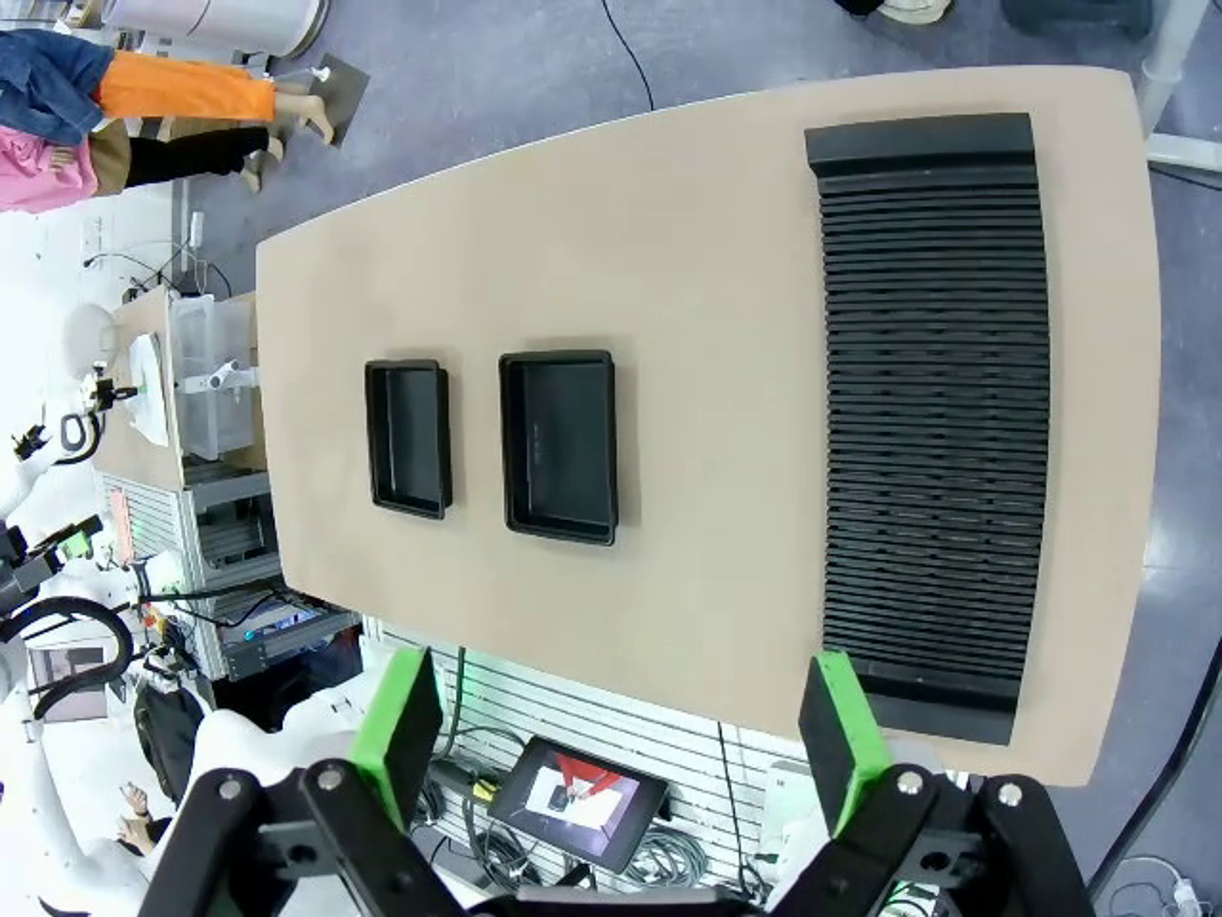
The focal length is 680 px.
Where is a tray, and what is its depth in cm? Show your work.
Position in the image: (558, 392)
Endpoints: (556, 351), (561, 539)
Span in pixels = √((561 - 556)² + (539 - 351)²) = 188 px
Physical span ≈ 19.0 cm
Depth = focal length × physical span / span in pixels = 680 × 19.0 / 188 = 68.7 cm
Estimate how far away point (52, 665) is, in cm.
203.5
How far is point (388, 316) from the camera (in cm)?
83.7
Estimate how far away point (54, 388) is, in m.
2.504
